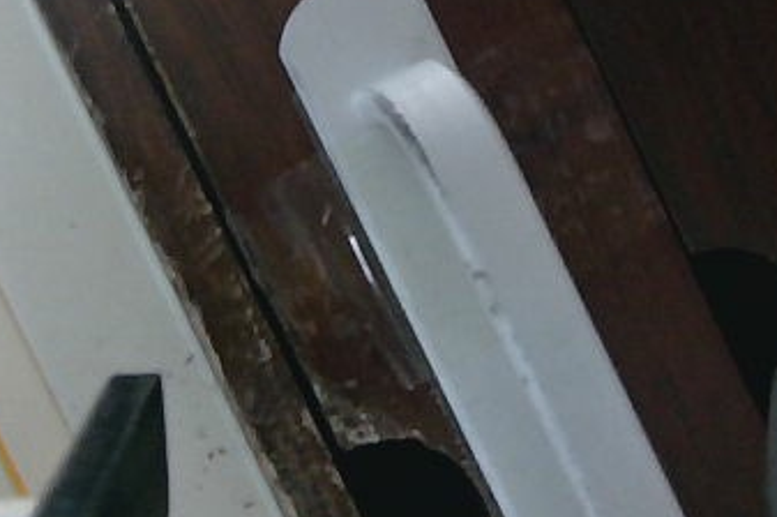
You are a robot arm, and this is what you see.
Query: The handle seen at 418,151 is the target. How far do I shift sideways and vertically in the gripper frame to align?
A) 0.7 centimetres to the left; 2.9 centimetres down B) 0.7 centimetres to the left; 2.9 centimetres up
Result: B
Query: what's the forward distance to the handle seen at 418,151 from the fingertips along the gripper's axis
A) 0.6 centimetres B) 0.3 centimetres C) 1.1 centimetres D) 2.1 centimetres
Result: D
